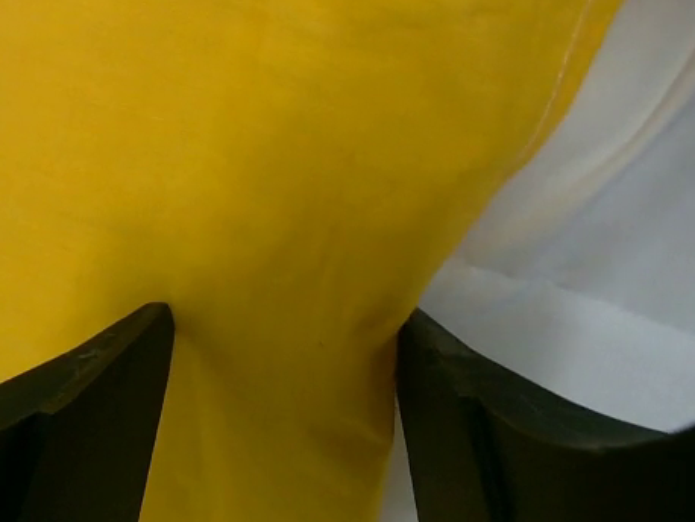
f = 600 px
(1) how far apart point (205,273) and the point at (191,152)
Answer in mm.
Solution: 30
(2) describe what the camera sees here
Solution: A close-up of yellow fabric with a stitched edge lying over white fabric, with two dark gripper fingers reaching in from the bottom.
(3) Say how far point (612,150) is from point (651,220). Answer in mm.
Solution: 19
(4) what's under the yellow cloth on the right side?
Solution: White fabric appears to be under it.
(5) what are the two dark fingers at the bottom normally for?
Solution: They're for gripping and picking up objects.
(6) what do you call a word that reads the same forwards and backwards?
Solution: a palindrome
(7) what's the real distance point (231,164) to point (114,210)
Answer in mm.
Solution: 35
